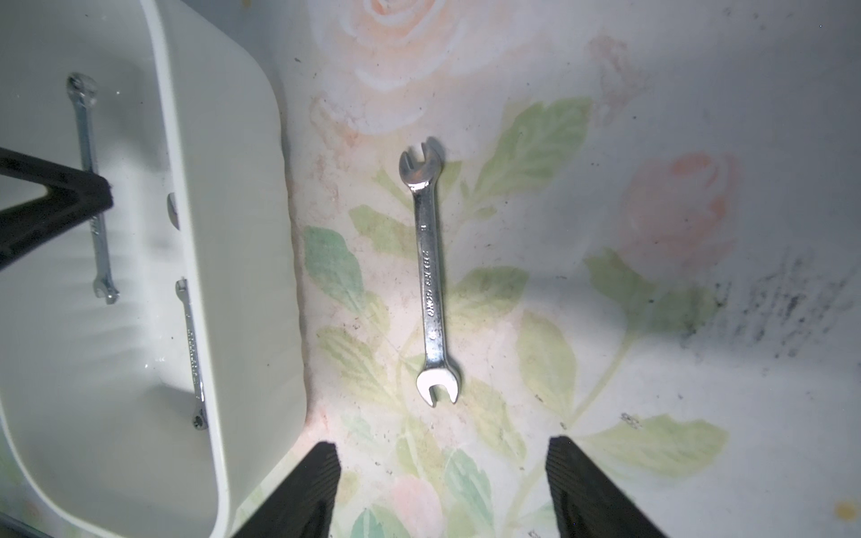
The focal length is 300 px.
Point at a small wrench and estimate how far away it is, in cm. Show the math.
Pixel: (419, 178)
Edges: (420, 165), (437, 385)
Apparent size = sqrt((437 - 420)**2 + (385 - 165)**2) = 221 px
Physical size ~ 10.4 cm
Distance from the camera = focal length * physical size / apparent size = 300 * 10.4 / 221 = 14.1 cm
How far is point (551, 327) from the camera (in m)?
0.14
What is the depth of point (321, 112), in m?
0.16
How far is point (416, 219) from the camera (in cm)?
14.9
